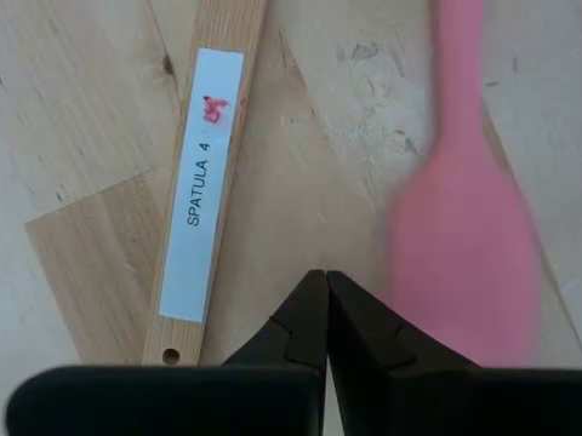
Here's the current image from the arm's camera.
### Tell me the distance from the viewpoint to the spot at x=304, y=58. I need it in cm.
9.9

### how far away is the spot at x=44, y=34 from the camera in this shot
I need it in cm.
9.9

### What's the straight distance from the spot at x=441, y=294 over to the spot at x=44, y=34 (cm)?
11.9

